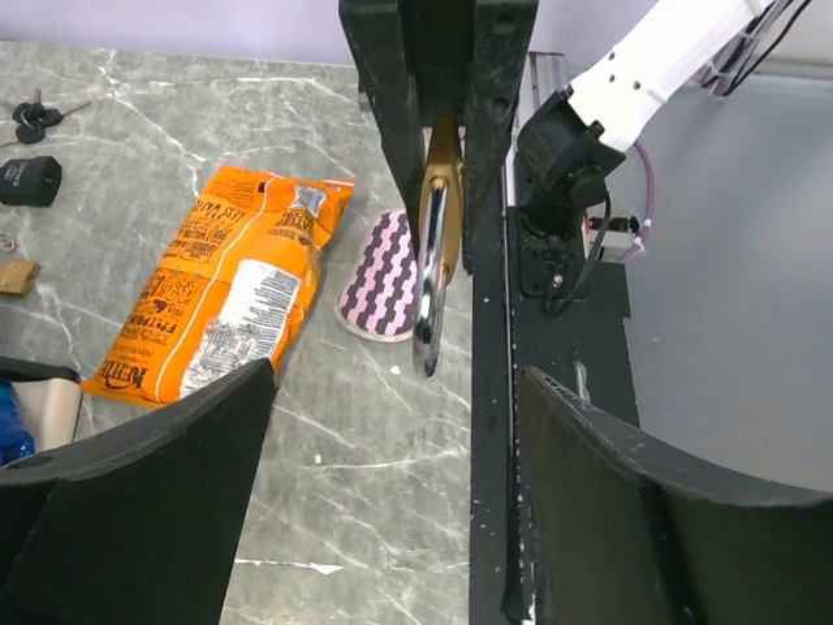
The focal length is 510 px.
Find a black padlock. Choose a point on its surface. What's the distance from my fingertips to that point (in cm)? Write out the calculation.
Where the fingertips would meet: pixel (394, 376), depth ≈ 14.9 cm
Black padlock: pixel (30, 181), depth ≈ 53.6 cm
Ahead = object depth - fingertip depth = 53.6 - 14.9 = 38.7 cm
Right of the fingertips ≈ -40.3 cm
Down from the fingertips ≈ -16.0 cm
Distance = sqrt(ahead^2 + right^2 + down^2) = sqrt(38.7^2 + (-40.3)^2 + (-16.0)^2) = 58.1 cm
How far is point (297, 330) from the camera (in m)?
0.482
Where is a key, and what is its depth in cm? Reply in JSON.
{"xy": [50, 117], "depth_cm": 60.8}
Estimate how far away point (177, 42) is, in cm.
70.6
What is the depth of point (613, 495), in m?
0.075
